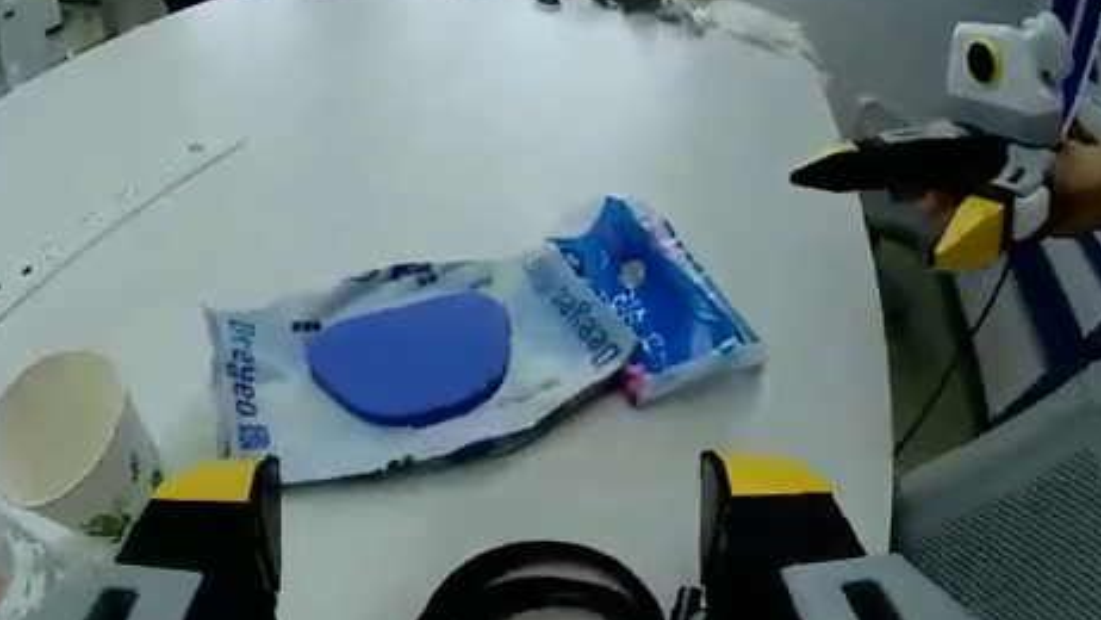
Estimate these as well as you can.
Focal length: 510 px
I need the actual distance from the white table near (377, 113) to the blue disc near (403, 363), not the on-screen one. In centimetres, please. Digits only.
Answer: 30.7
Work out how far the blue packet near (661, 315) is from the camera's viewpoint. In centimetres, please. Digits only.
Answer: 28.2
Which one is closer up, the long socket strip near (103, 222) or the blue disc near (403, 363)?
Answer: blue disc
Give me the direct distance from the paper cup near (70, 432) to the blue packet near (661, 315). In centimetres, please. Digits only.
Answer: 30.0
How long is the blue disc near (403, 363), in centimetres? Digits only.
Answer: 10.1
